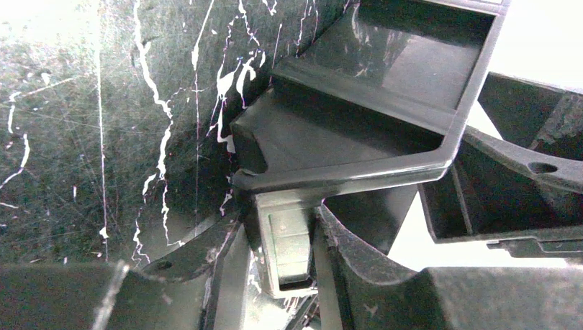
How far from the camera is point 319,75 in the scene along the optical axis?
0.135m

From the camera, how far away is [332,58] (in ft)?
0.479

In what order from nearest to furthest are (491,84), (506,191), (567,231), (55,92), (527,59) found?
(55,92), (567,231), (506,191), (491,84), (527,59)

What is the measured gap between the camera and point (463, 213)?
159 millimetres

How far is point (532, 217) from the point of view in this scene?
5.46 inches

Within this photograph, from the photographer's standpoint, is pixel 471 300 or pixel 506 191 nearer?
pixel 471 300

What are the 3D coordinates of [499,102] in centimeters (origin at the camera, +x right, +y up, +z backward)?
(14.0, 4.2, -21.0)

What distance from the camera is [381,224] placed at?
0.627ft

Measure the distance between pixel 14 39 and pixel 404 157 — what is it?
0.102m

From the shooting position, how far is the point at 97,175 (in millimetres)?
86

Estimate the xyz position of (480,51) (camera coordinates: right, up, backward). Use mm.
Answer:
(84, 50, -138)

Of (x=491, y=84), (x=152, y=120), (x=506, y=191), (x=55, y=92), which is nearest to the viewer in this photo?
(x=55, y=92)

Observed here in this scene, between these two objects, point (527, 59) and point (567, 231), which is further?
point (527, 59)

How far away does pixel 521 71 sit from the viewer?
521 mm

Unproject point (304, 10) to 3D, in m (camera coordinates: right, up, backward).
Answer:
(0.006, 0.073, -0.147)

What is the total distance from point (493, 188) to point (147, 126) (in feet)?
0.503

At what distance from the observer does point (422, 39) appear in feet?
0.485

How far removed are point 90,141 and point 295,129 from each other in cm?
6.8

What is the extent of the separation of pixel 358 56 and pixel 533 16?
529 mm

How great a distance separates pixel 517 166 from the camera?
130mm

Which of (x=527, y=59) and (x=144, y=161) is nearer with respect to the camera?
(x=144, y=161)

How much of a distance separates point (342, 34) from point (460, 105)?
0.074 metres

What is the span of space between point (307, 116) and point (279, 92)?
2.2 centimetres
